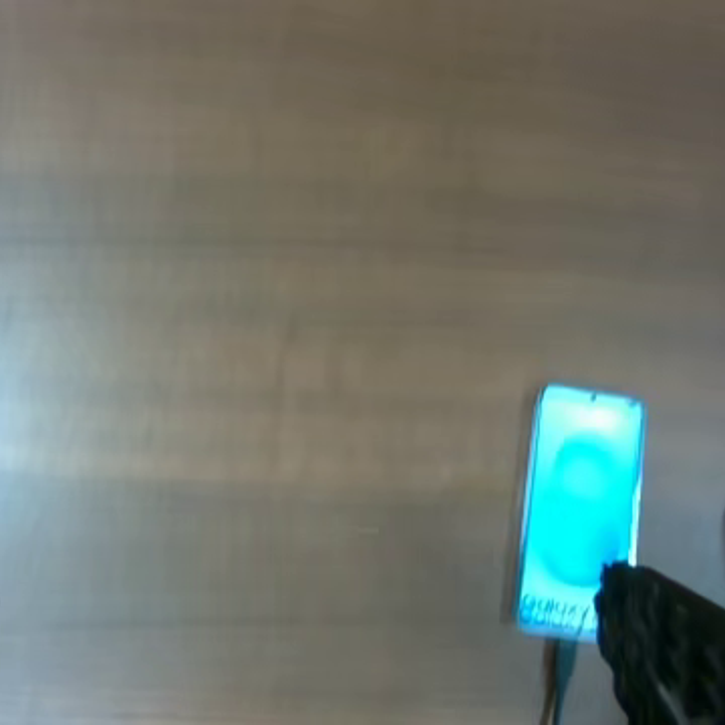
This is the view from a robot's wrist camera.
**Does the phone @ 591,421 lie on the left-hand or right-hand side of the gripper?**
Right.

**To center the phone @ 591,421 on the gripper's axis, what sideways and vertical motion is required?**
7.1in right and 5.6in down.

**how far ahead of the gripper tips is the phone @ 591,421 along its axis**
11.2in.

